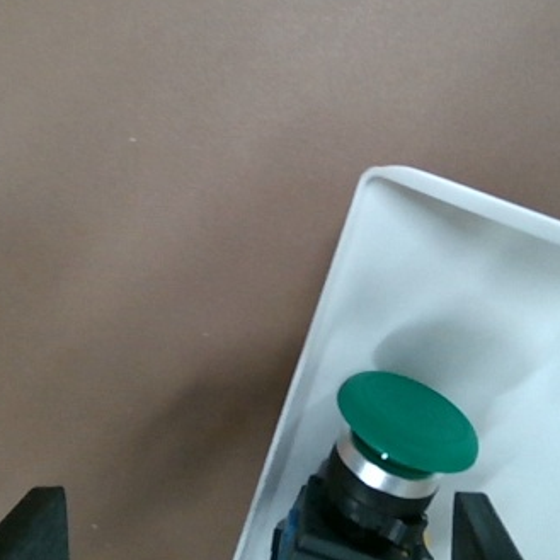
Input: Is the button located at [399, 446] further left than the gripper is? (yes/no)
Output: no
